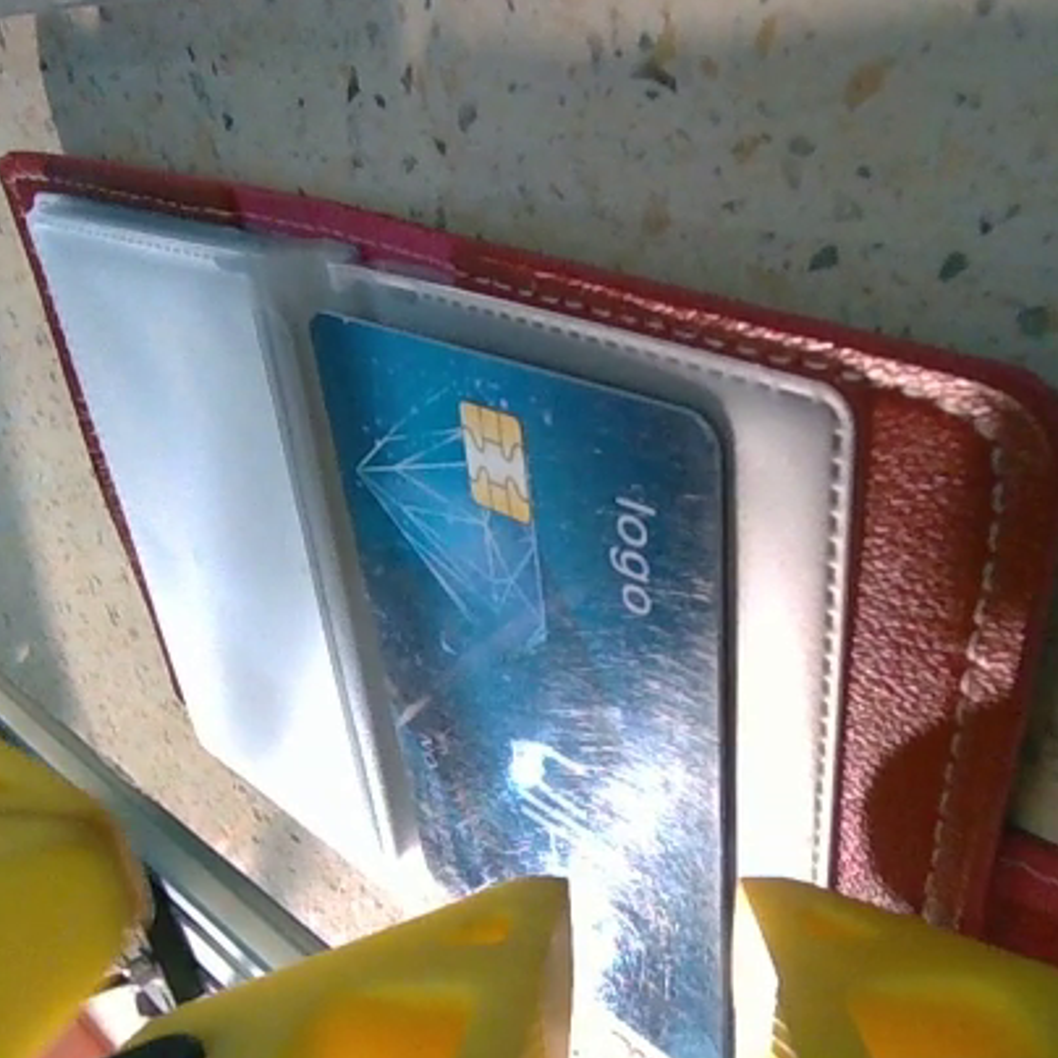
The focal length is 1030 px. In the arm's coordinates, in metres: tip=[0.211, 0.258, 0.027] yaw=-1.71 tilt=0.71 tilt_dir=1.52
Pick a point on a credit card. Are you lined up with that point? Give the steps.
Credit card: pixel (538, 511)
Going straight down, the gripper lands at: (715, 868)
Offset right in the image ≈ -0.021 m
Offset up in the image ≈ 0.032 m
Image right, in the arm's axes = (cos(yaw), sin(yaw)) = (cos(-1.71), sin(-1.71)) = (-0.139, -0.990)
Image up, in the arm's axes = (-sin(yaw), cos(yaw)) = (0.990, -0.139)
Move = offset right · image right + offset up · image up = -0.021 · (-0.139, -0.990) + 0.032 · (0.990, -0.139) = (0.035, 0.016) m
Target = tip + move = (0.211, 0.258) + (0.035, 0.016) = (0.246, 0.274) m
Distance to move = √(0.035² + 0.016²) = 0.038 m
Lined up (within 0.02 m)? 0.038 ≥ 0.02, so no
